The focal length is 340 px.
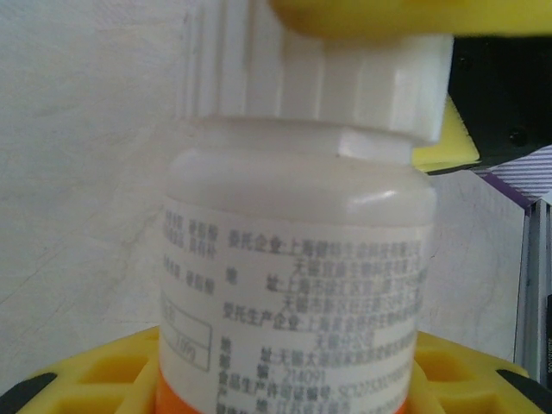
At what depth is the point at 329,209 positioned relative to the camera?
0.046m

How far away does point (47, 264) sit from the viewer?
0.249m

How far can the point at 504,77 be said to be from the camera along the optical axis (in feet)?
0.322

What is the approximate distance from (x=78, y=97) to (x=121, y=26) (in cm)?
15.9

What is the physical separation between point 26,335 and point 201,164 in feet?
0.794

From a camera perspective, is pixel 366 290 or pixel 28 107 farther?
pixel 28 107

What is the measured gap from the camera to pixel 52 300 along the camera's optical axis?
236 millimetres

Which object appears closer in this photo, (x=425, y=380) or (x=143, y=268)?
(x=425, y=380)

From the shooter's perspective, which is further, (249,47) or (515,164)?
(515,164)

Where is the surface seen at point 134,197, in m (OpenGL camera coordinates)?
(-0.123, 0.010, -0.306)

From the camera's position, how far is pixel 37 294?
9.25 inches

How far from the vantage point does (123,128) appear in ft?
1.143

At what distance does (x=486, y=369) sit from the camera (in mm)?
64

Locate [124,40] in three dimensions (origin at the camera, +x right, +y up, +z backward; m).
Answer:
(-0.189, 0.217, -0.433)

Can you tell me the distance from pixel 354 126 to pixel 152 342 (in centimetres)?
6.2

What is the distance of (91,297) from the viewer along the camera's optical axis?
9.68 inches

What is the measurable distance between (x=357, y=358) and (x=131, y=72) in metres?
0.436

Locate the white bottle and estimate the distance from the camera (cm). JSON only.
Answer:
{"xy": [293, 285], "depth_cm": 4.7}
